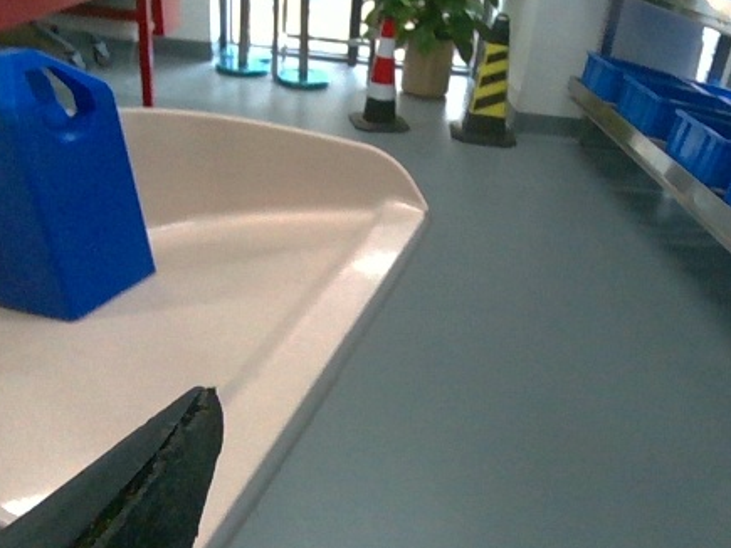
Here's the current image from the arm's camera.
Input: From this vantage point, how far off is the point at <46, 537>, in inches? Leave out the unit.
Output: 2.8
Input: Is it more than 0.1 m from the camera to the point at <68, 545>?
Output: no
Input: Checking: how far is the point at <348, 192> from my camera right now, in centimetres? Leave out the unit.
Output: 31.2
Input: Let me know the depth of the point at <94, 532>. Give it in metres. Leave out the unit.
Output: 0.072
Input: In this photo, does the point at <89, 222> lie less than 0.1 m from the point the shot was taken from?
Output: no
